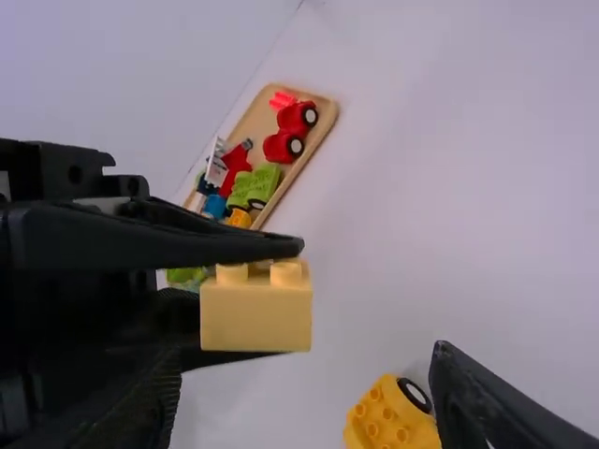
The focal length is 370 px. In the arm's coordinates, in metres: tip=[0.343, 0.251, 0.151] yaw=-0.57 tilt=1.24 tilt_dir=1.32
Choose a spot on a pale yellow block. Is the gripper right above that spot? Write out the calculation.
Pale yellow block: at (255, 308)
Where the gripper would land: (534, 440)
Gap right in the image ~ -0.010 m
Gap up in the image ~ 0.015 m
Image right, in the arm's axes = (cos(yaw), sin(yaw)) = (cos(-0.57), sin(-0.57)) = (0.842, -0.540)
Image up, in the arm's axes = (-sin(yaw), cos(yaw)) = (0.540, 0.842)
Move = gap right * image right + gap up * image up = -0.010 * (0.842, -0.540) + 0.015 * (0.540, 0.842) = (0.000, 0.018) m
Target = tip + move = (0.343, 0.251) + (0.000, 0.018) = (0.343, 0.269) m
Distance to move = sqrt(0.000**2 + 0.018**2) = 0.018 m
Lined up (within 0.02 m)? 0.018 < 0.02, so yes
